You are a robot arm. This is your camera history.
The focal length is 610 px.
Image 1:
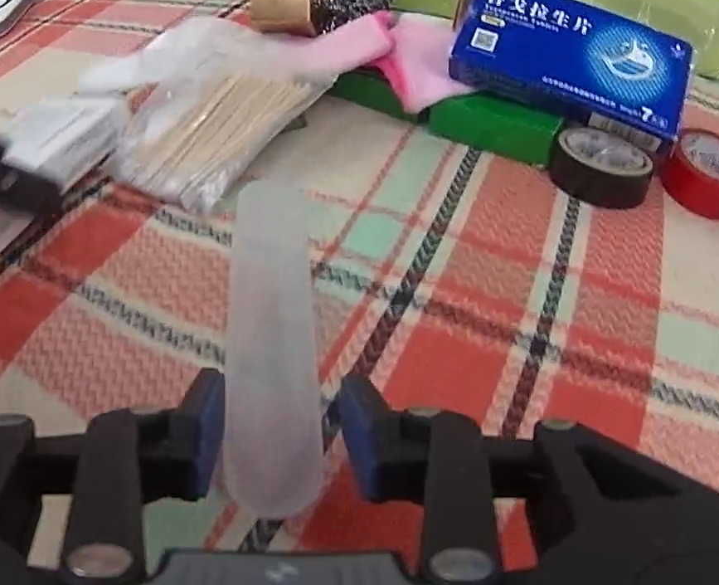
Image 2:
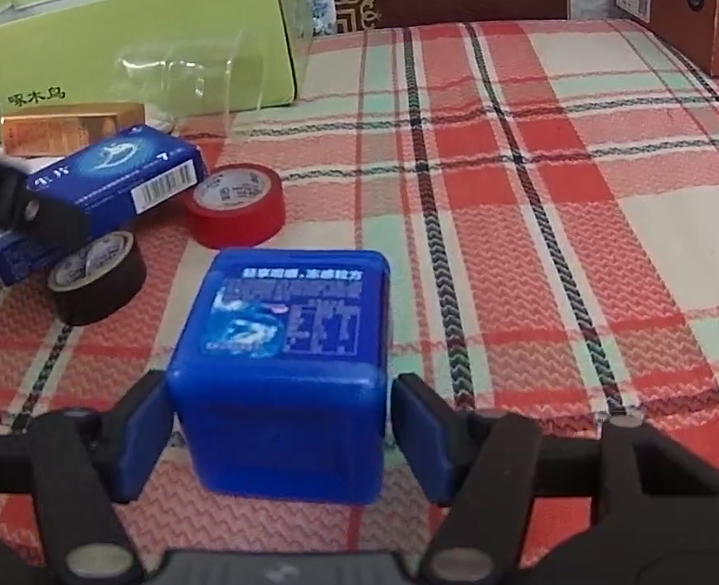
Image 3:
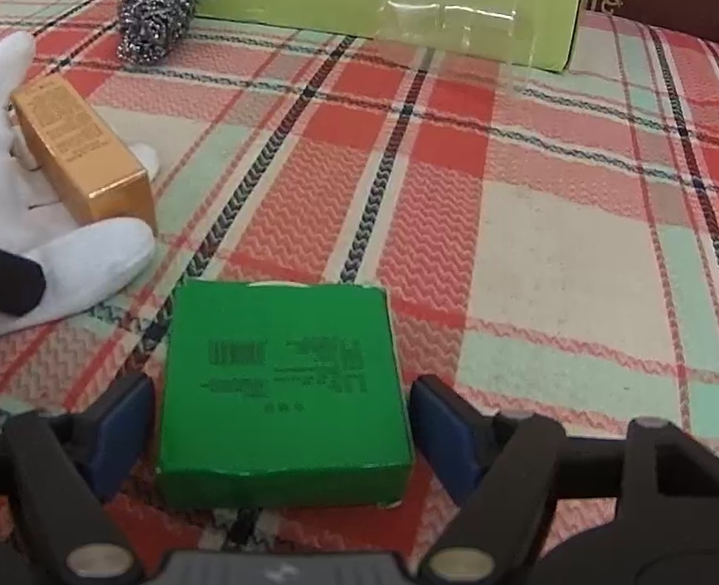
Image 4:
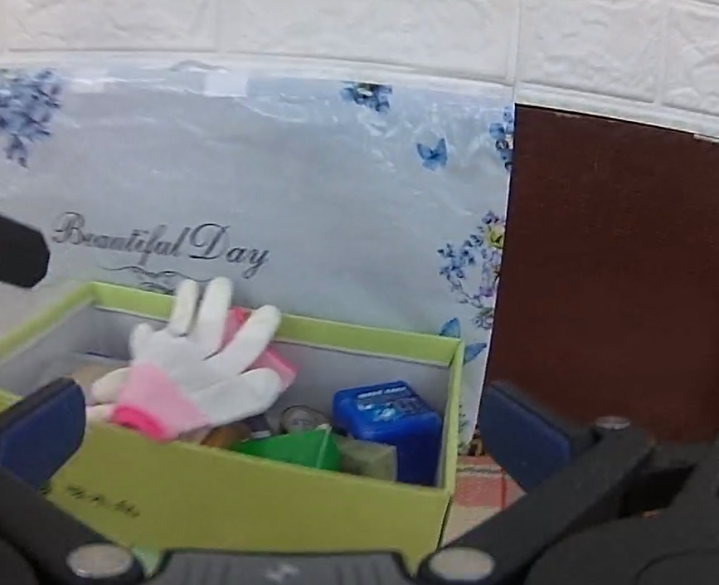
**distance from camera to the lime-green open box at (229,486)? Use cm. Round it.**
28 centimeters

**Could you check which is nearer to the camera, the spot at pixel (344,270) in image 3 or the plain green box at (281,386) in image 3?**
the plain green box at (281,386) in image 3

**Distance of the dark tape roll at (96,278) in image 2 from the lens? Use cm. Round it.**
23 centimeters

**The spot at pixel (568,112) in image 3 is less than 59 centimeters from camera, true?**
yes

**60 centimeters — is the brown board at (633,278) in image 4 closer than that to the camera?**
yes

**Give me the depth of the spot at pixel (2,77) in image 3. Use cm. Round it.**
21 centimeters

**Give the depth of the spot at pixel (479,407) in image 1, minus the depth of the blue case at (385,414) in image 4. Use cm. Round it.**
-18 centimeters

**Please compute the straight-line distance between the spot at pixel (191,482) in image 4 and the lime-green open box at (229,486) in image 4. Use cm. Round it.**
2 centimeters

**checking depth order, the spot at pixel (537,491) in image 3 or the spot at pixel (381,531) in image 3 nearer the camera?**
the spot at pixel (537,491) in image 3

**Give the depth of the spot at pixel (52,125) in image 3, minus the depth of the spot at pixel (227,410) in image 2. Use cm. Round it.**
9 centimeters

